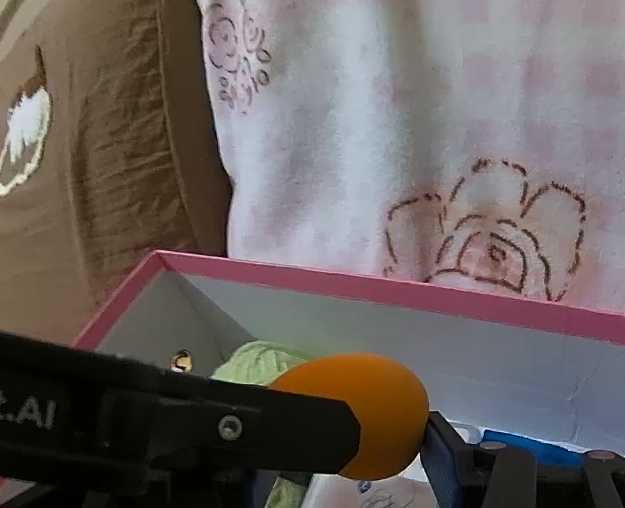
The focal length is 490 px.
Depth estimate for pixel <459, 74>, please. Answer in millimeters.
~195 mm
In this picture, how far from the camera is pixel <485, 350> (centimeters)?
~20.1 cm
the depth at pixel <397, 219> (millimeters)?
~226 mm
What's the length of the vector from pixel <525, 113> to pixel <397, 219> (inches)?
~3.0 in
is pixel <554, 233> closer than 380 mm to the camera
yep
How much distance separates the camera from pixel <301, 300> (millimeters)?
~243 mm
